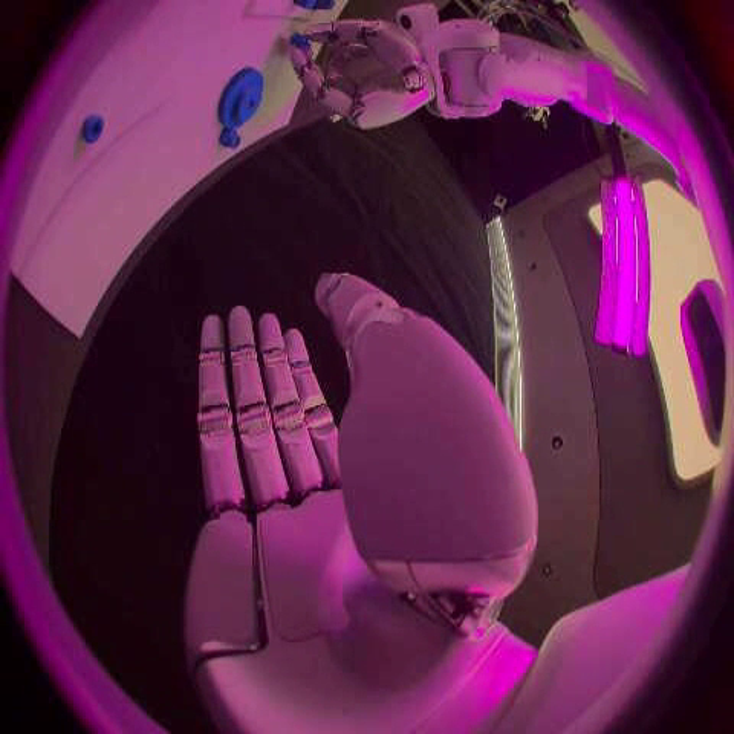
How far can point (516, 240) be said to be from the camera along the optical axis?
1.81 meters

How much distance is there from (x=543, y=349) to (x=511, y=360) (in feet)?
1.03

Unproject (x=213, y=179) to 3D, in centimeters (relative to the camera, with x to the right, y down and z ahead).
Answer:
(-19.5, -19.6, 18.3)

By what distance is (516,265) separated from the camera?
1.77 metres

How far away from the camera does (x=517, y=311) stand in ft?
5.50

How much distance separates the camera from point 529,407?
136.9cm

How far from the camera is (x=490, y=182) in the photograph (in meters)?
1.83

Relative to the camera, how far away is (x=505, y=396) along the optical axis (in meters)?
1.51

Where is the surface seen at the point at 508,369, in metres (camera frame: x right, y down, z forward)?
(1.333, 0.024, 1.591)

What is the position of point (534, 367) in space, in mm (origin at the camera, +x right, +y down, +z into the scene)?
(1496, 13, 1411)

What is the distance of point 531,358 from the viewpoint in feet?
4.78

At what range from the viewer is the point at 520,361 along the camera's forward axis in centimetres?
154.5

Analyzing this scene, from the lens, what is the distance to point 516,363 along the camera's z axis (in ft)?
5.13
